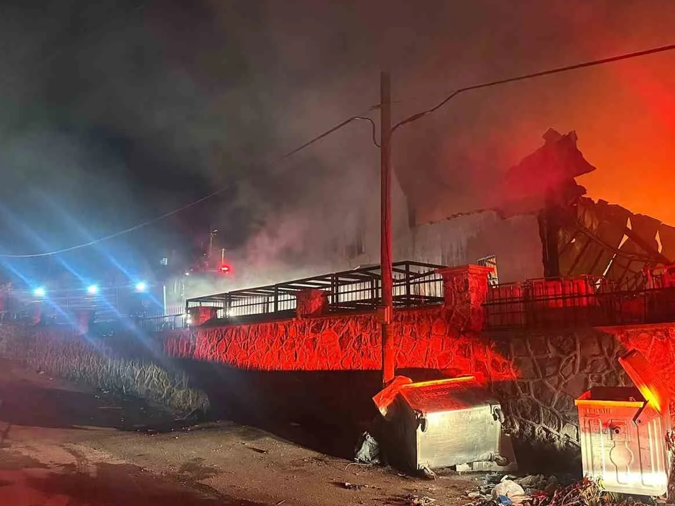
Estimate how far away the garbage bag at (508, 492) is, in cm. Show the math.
Edge pixels: (491, 489), (526, 496)
True size ≈ 40.7 cm
Size in pixels = √((526 - 491)² + (496 - 489)²) = 36 px
Focal length ≈ 560 px
Distance = focal length × true size / size in pixels = 560 × 40.7 / 36 = 633.1 cm
